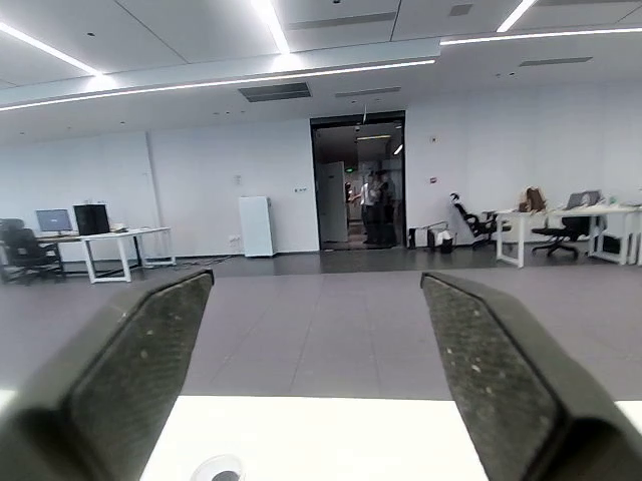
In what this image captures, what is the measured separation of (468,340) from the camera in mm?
73

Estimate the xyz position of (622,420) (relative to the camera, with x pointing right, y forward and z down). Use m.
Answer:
(0.046, 0.045, 0.025)

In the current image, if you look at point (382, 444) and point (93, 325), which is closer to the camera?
point (93, 325)

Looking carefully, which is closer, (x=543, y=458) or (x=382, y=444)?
(x=543, y=458)

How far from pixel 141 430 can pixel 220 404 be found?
1.482 feet

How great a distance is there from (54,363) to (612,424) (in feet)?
0.298

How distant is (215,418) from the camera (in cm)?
42.7

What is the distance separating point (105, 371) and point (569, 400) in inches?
3.09

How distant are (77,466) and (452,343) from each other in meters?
0.082

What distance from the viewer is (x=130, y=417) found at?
6.1 centimetres

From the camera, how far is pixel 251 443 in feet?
1.233

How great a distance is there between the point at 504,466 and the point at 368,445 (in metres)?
0.355

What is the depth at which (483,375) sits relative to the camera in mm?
68

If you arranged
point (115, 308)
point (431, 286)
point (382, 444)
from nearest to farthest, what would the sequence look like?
1. point (115, 308)
2. point (431, 286)
3. point (382, 444)

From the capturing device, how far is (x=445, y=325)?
3.27 inches

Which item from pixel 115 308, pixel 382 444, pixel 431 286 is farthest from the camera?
pixel 382 444

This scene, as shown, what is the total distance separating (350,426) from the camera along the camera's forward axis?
398mm

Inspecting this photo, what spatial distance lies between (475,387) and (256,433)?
39.6 cm

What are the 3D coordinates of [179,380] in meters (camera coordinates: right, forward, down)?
(-0.036, 0.078, 0.031)

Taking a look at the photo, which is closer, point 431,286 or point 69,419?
point 69,419

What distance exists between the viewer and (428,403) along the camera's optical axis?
43.5cm

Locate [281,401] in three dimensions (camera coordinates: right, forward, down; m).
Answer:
(-0.057, 0.457, 0.216)

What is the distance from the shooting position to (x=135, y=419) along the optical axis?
0.204 ft
